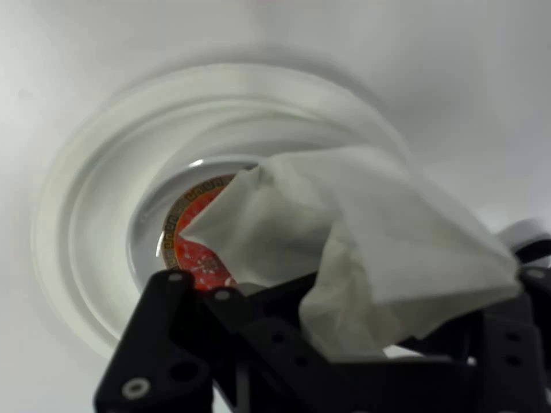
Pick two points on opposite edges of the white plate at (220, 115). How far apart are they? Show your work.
True size ≈ 13.9 cm
Edge pixels: (38, 276), (329, 82)
Size in the image = sqrt((329 - 38)^2 + (276 - 82)^2) = 350 px
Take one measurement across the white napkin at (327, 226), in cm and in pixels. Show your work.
True size ≈ 7.6 cm
Edge pixels: (256, 167), (443, 322)
Size in the image = sqrt((443 - 256)^2 + (322 - 167)^2) = 243 px
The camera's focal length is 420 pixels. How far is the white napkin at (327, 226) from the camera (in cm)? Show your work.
Depth = focal length * true size / size in the image = 420 * 7.6 / 243 = 13.1 cm
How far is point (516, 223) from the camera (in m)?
0.180
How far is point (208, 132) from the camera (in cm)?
15.0
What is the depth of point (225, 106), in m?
0.146
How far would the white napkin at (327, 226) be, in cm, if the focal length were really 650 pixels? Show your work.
Depth = focal length * true size / size in the image = 650 * 7.6 / 243 = 20.3 cm
